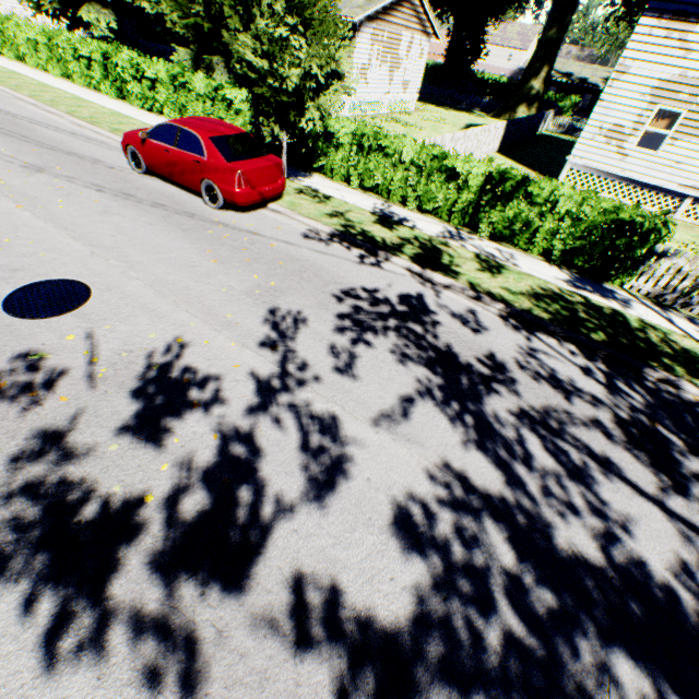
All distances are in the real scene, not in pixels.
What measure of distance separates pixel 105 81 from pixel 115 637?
21353mm

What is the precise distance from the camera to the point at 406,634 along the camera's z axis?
10.1 ft

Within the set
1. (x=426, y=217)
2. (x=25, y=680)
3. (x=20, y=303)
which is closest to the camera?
(x=25, y=680)

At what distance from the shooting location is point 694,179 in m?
14.4

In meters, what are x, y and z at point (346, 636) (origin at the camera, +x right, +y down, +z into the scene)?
(-0.02, 2.46, 3.00)

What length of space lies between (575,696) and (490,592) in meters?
0.88

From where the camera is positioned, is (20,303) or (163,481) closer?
(163,481)

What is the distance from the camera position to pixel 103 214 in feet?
25.8

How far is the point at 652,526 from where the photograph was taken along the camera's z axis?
166 inches

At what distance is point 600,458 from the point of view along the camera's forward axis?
4.87 m

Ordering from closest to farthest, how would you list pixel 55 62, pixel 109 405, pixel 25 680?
pixel 25 680 < pixel 109 405 < pixel 55 62

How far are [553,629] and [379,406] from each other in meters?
2.87

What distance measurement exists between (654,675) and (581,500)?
160 cm

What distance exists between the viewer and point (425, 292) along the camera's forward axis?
7.53m

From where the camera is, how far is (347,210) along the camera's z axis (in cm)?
1004

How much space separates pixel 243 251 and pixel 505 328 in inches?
225

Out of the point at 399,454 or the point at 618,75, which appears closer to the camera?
the point at 399,454

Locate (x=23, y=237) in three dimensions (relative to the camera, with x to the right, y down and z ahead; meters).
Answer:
(-6.27, -2.15, 6.73)

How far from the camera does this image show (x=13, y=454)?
3.70 m

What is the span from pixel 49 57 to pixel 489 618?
26.7 metres

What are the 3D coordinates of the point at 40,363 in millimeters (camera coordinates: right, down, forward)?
(-4097, 181, 4641)

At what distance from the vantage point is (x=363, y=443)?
4.45 metres

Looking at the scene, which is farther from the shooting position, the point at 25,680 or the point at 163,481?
the point at 163,481
